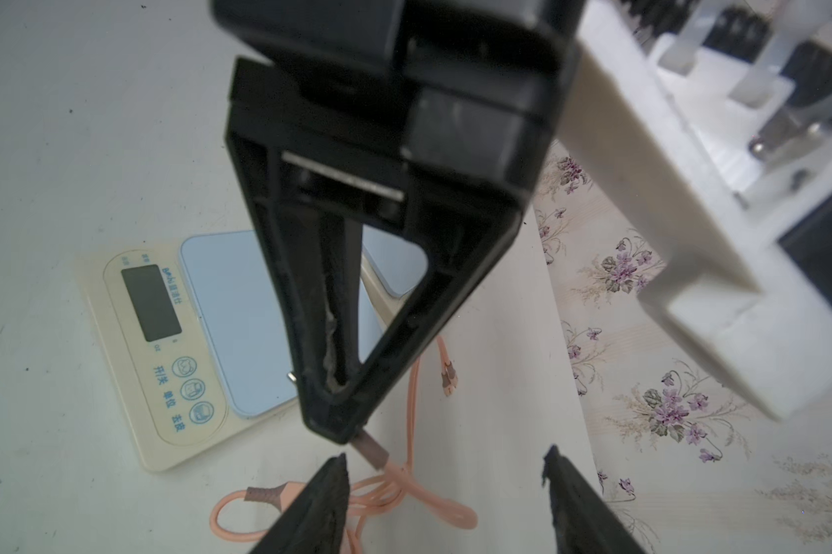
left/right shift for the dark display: Left: 19 cm
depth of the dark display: 21 cm
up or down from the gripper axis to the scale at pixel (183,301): Down
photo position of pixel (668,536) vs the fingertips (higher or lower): Lower
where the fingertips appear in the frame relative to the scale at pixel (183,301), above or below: Below
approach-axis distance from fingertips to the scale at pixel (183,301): 13 cm
